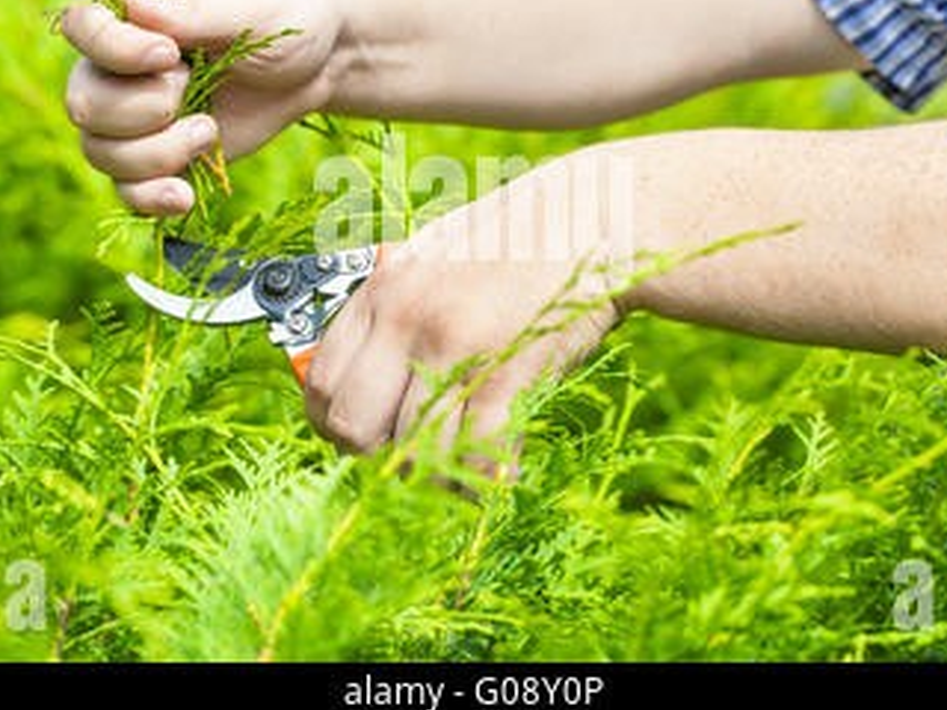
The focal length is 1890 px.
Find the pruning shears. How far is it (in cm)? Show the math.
Position in the image: (261, 291)
Edge pixels: (128, 285), (350, 294)
Size in the image = √((350 − 128)² + (294 − 285)²) = 222 px
Real size ≈ 8.8 cm
Distance = focal length × real size ÷ size in the image = 1890 × 8.8 ÷ 222 = 74.9 cm
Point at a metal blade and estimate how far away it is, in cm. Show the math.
Position in the image: (199, 306)
Edge pixels: (128, 285), (264, 315)
Size in the image = √((264 − 128)² + (315 − 285)²) = 139 px
Real size ≈ 5.4 cm
Distance = focal length × real size ÷ size in the image = 1890 × 5.4 ÷ 139 = 73.4 cm
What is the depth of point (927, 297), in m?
0.662
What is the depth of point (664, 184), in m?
0.685
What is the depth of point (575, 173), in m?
0.689
